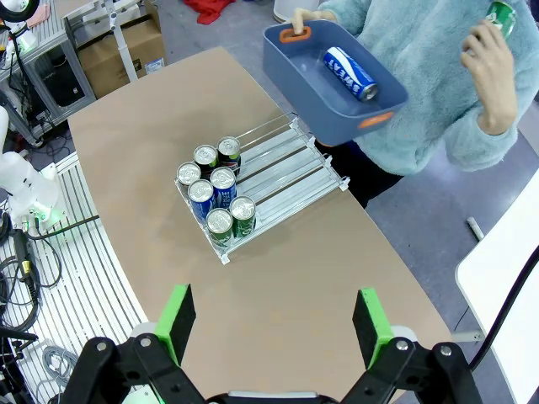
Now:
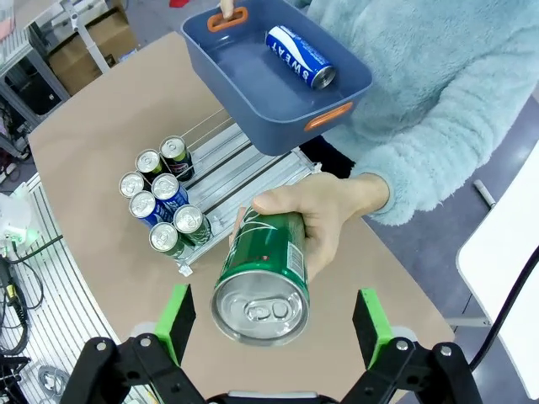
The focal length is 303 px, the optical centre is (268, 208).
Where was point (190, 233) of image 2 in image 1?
[242, 221]
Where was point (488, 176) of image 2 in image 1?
[480, 214]
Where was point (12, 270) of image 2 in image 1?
[29, 246]
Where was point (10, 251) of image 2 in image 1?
[31, 227]
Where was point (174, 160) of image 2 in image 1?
[229, 157]
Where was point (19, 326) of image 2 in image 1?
[29, 303]
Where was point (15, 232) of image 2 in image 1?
[40, 209]
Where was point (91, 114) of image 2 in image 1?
[137, 108]
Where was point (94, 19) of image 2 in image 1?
[126, 23]
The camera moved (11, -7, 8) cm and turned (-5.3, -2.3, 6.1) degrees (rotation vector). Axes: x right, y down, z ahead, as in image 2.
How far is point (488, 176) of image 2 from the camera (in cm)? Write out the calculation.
Match in image 1: (480, 214)
Lens distortion: too large to triangulate
Depth by eye ≈ 169.1 cm
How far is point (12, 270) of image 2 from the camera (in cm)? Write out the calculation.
Match in image 1: (29, 246)
Lens distortion: too large to triangulate
Depth by eye ≈ 71.9 cm
